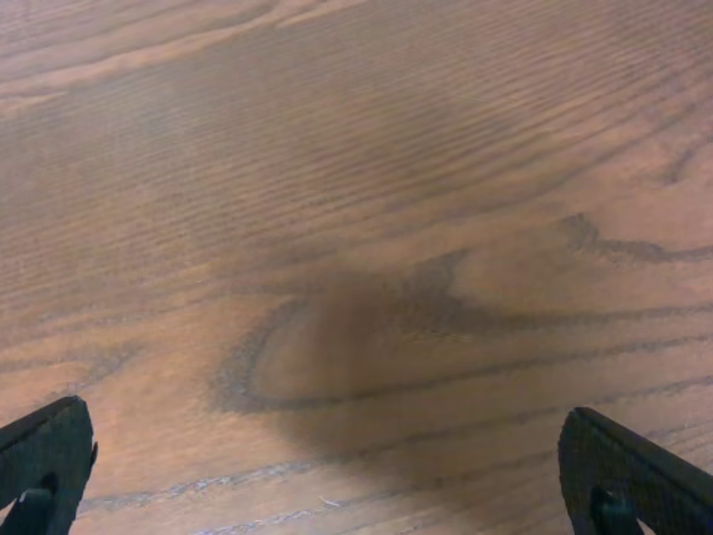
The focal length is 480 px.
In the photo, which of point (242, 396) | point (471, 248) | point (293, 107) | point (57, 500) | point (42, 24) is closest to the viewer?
point (57, 500)

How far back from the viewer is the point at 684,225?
222mm

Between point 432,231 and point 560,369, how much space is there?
0.262ft

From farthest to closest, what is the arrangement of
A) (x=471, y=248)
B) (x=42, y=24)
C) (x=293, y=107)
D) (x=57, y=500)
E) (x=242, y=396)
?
(x=42, y=24)
(x=293, y=107)
(x=471, y=248)
(x=242, y=396)
(x=57, y=500)

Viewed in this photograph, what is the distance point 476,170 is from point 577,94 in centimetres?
7.0

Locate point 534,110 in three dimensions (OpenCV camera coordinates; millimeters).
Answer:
(91, -80, 253)

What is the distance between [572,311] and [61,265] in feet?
0.80

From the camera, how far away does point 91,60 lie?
0.29m

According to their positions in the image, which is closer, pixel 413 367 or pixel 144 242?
pixel 413 367

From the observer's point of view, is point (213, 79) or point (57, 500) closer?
point (57, 500)

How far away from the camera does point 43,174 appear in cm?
26.0

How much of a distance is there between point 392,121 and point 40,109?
21.6 cm

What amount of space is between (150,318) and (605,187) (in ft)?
0.73

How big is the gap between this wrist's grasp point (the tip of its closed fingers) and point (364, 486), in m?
0.11

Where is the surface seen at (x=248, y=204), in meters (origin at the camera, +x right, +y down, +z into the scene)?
(-0.055, -0.032, 0.242)

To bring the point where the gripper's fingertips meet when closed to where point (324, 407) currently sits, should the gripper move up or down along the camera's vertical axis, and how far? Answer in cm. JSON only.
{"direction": "down", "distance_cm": 2.4}

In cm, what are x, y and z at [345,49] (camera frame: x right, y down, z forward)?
(-0.7, -12.7, 28.0)

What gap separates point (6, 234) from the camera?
0.24 meters

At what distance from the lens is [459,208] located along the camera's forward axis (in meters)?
0.23

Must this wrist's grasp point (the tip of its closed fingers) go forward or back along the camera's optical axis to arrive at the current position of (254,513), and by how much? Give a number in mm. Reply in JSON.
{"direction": "forward", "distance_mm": 90}

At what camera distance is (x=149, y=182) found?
0.25 meters

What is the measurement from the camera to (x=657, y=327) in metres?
0.20

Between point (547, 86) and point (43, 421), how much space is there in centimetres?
26.6

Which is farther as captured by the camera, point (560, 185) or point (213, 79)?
point (213, 79)

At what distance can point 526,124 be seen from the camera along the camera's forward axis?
9.84 inches

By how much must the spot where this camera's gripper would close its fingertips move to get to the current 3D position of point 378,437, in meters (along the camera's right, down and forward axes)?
(0.015, 0.034, 0.099)

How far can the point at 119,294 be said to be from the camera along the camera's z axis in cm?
22.6
